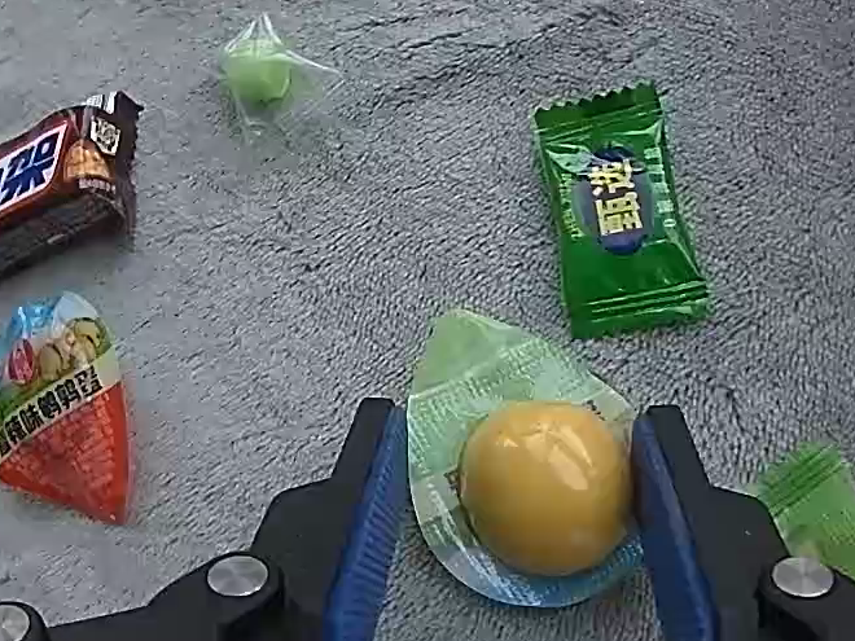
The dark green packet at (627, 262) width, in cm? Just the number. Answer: 2.2
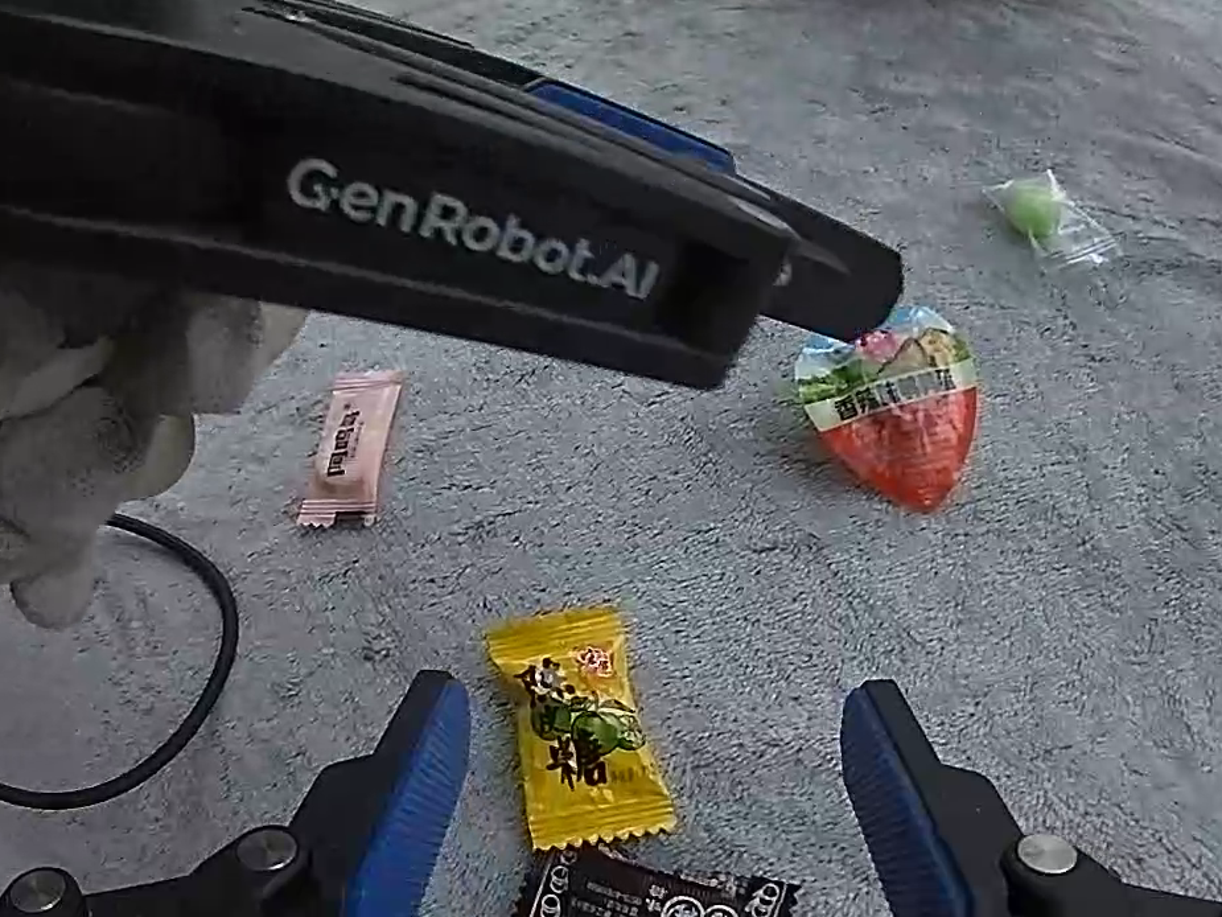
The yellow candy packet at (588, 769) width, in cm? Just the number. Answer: 2.4
